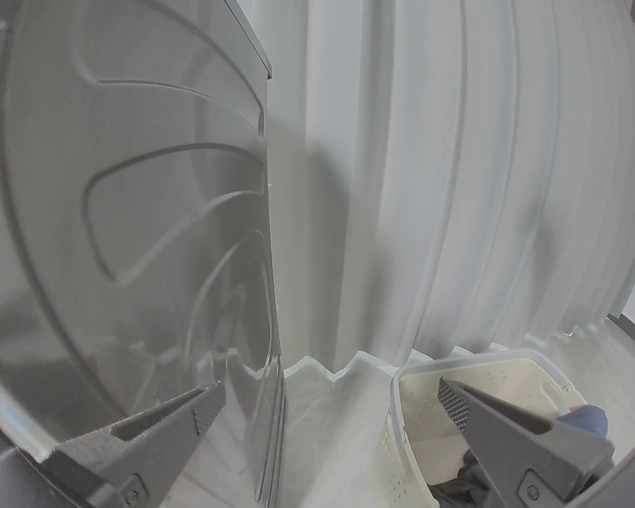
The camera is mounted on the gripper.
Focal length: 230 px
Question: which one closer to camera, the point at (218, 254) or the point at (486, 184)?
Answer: The point at (218, 254)

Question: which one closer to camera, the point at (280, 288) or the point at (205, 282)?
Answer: The point at (205, 282)

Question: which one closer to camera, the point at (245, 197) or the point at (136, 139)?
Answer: The point at (136, 139)

